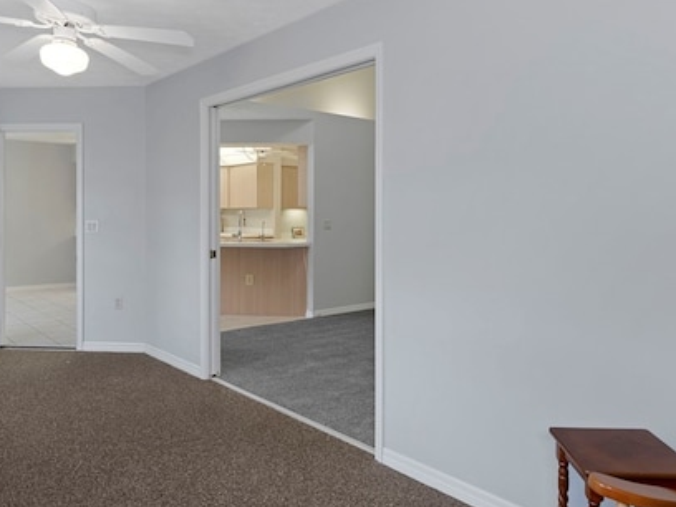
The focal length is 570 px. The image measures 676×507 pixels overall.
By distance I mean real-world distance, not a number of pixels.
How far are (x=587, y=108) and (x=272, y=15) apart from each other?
79.8 inches

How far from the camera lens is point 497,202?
240 centimetres

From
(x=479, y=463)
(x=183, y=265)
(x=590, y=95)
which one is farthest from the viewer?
(x=183, y=265)

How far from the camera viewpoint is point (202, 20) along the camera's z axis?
3.48 metres

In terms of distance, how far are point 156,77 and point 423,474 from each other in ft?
12.9

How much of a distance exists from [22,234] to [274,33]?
7.87 m

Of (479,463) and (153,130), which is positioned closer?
(479,463)

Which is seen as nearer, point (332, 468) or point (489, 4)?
point (489, 4)

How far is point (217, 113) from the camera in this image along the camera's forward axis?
14.5 ft

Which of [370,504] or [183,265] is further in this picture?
[183,265]

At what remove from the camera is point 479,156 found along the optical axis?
246cm

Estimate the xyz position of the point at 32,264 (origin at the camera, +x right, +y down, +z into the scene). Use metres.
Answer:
(-5.25, 0.19, 9.86)

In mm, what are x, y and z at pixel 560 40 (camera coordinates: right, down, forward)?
(858, -819, 2177)

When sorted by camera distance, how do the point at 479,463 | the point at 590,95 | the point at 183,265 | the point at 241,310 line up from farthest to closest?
the point at 241,310 → the point at 183,265 → the point at 479,463 → the point at 590,95

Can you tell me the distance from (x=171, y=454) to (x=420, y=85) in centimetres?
230

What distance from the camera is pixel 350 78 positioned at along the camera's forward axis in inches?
316

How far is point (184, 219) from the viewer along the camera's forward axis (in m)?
4.69

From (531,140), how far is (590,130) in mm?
241

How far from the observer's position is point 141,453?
3.07 meters

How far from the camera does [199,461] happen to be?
117 inches

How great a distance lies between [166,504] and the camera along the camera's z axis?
8.26ft

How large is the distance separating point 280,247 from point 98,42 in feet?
15.2

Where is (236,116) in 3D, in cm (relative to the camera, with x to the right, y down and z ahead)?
(-127, -171, 712)
